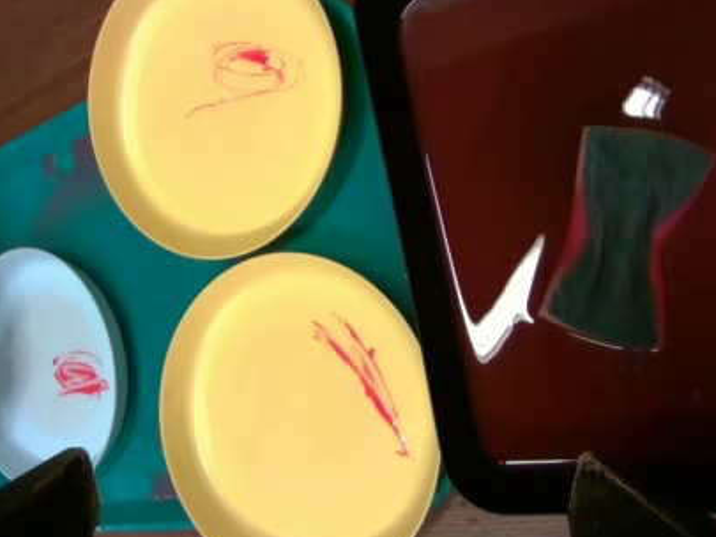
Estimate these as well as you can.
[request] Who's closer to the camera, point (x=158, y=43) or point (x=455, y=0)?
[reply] point (x=455, y=0)
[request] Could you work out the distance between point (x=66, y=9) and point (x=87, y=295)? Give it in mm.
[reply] roughly 223mm
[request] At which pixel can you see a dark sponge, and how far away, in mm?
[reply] (x=619, y=237), 248mm
